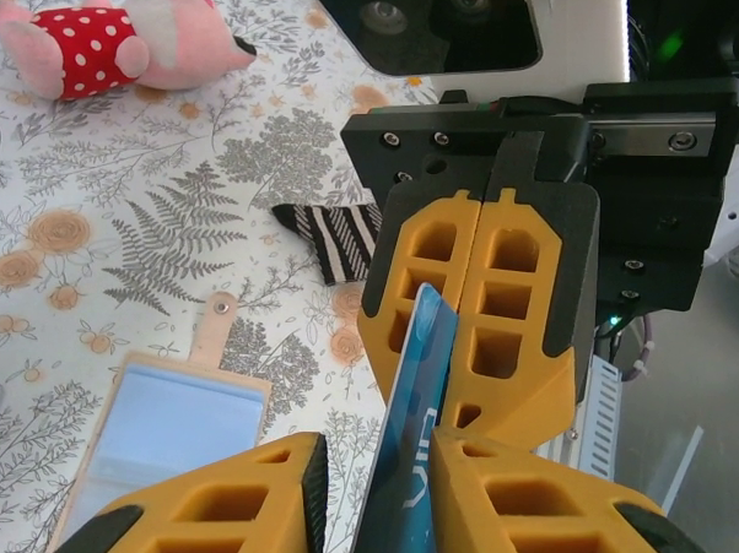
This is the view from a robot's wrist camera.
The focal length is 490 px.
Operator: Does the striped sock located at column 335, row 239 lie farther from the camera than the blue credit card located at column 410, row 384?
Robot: yes
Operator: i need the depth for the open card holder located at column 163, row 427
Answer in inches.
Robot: approx. 12.4in
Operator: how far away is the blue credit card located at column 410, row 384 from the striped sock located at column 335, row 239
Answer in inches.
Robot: approx. 13.8in
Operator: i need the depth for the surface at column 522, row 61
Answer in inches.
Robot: approx. 4.3in
